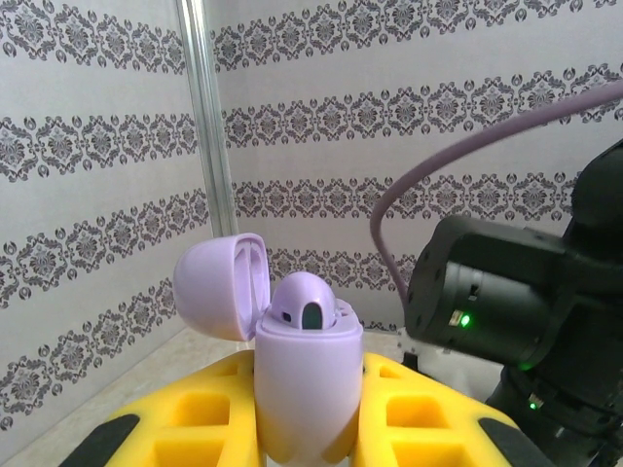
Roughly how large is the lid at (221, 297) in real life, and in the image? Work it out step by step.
True size ≈ 2.2 cm
Endpoints: (221, 237), (221, 338)
Size in the image = 338 - 237 = 101 px
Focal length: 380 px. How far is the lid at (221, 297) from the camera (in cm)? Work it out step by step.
Depth = focal length × true size / size in the image = 380 × 2.2 / 101 = 8.3 cm
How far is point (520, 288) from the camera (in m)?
0.181
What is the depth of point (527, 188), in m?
0.545
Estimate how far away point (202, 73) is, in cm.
67.8
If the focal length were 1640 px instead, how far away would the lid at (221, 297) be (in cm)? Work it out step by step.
Depth = focal length × true size / size in the image = 1640 × 2.2 / 101 = 35.7 cm
